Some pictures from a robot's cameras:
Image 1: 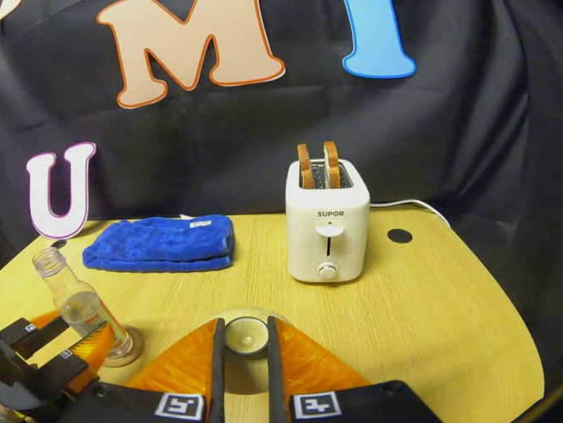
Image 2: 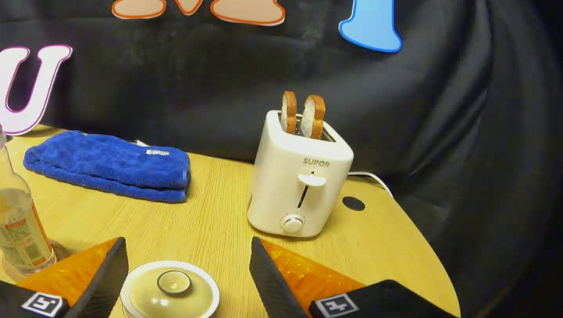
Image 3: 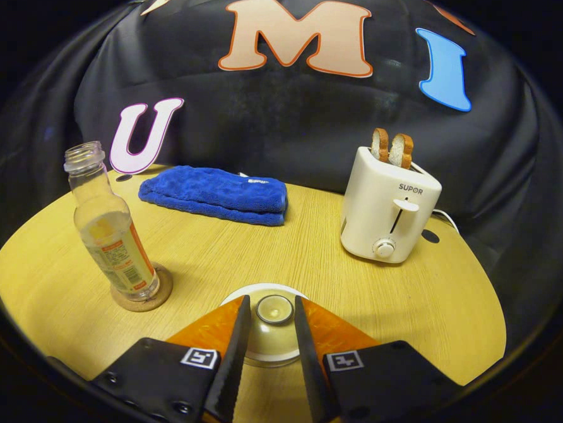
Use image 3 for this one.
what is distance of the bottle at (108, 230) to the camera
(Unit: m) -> 0.126 m
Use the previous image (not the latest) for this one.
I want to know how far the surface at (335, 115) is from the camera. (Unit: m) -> 0.586 m
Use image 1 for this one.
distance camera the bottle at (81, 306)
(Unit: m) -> 0.223 m
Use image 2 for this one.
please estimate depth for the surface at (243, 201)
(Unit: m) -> 0.461 m
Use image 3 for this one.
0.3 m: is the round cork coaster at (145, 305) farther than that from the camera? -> Nope
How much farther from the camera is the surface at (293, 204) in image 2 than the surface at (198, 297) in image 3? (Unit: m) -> 0.136 m
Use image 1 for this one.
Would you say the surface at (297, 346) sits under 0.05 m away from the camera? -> Nope
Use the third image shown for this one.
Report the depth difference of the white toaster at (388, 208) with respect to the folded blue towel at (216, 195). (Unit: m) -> -0.136 m
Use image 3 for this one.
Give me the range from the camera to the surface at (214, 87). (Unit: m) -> 0.448 m
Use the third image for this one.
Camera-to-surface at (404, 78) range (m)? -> 0.333 m
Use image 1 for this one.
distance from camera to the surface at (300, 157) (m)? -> 0.438 m
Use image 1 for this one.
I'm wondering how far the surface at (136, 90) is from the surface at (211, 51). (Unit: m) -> 0.205 m
